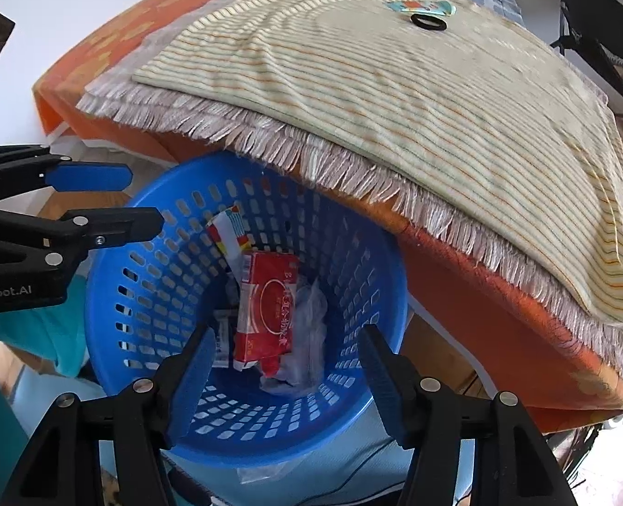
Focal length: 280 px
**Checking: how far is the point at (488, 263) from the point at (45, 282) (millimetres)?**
about 199 millimetres

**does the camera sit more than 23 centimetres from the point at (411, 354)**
yes

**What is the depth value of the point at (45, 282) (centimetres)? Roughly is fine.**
about 6 centimetres

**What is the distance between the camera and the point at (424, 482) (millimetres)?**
about 42 millimetres

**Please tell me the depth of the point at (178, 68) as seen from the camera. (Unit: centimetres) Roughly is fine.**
about 20 centimetres

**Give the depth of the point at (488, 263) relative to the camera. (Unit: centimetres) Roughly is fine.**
about 13 centimetres

